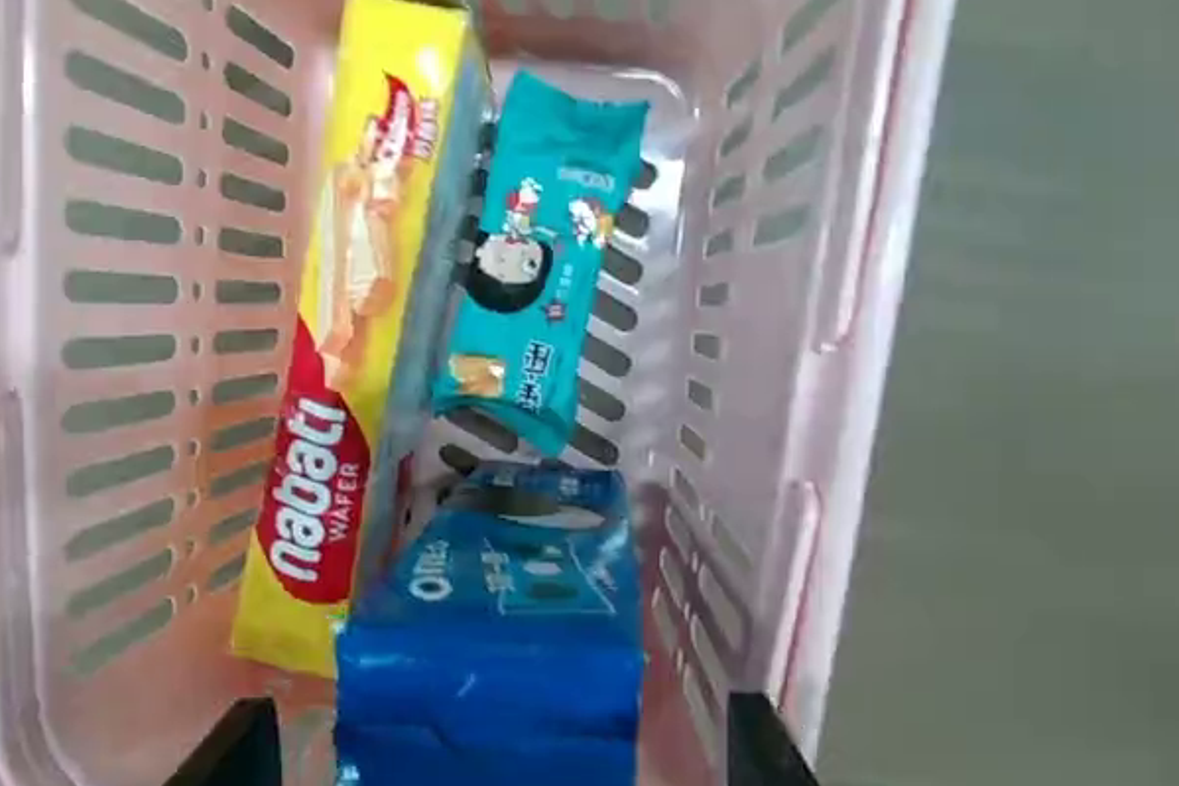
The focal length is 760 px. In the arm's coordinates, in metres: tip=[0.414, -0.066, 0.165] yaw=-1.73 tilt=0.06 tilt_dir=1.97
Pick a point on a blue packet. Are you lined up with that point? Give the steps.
Blue packet: pixel (487, 747)
Where the gripper would land: (510, 699)
Error right in the image: about -0.002 m
Error up in the image: about -0.003 m
Image right, in the arm's axes = (cos(yaw), sin(yaw)) = (cos(-1.73), sin(-1.73)) = (-0.159, -0.987)
Image up, in the arm's axes = (-sin(yaw), cos(yaw)) = (0.987, -0.159)
Move = error right * image right + error up * image up = -0.002 * (-0.159, -0.987) + (-0.003) * (0.987, -0.159) = (-0.003, 0.002) m
Target = tip + move = (0.414, -0.066) + (-0.003, 0.002) = (0.411, -0.064) m
Distance to move = sqrt((-0.003)^2 + 0.002^2) = 0.004 m
Lined up (within 0.02 m)? 0.004 < 0.02, so yes
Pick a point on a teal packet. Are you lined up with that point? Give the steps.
Teal packet: pixel (538, 282)
Where the gripper would land: (510, 699)
Error right in the image: about -0.002 m
Error up in the image: about 0.089 m
Image right, in the arm's axes = (cos(yaw), sin(yaw)) = (cos(-1.73), sin(-1.73)) = (-0.159, -0.987)
Image up, in the arm's axes = (-sin(yaw), cos(yaw)) = (0.987, -0.159)
Move = error right * image right + error up * image up = -0.002 * (-0.159, -0.987) + 0.089 * (0.987, -0.159) = (0.088, -0.012) m
Target = tip + move = (0.414, -0.066) + (0.088, -0.012) = (0.502, -0.078) m
Distance to move = sqrt(0.088^2 + (-0.012)^2) = 0.089 m
Lined up (within 0.02 m)? 0.089 >= 0.02, so no
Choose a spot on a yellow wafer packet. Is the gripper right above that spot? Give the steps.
Yellow wafer packet: pixel (361, 432)
Where the gripper would land: (510, 699)
Error right in the image: about -0.049 m
Error up in the image: about 0.045 m
Image right, in the arm's axes = (cos(yaw), sin(yaw)) = (cos(-1.73), sin(-1.73)) = (-0.159, -0.987)
Image up, in the arm's axes = (-sin(yaw), cos(yaw)) = (0.987, -0.159)
Move = error right * image right + error up * image up = -0.049 * (-0.159, -0.987) + 0.045 * (0.987, -0.159) = (0.052, 0.041) m
Target = tip + move = (0.414, -0.066) + (0.052, 0.041) = (0.466, -0.025) m
Distance to move = sqrt(0.052^2 + 0.041^2) = 0.066 m
Lined up (within 0.02 m)? 0.066 >= 0.02, so no
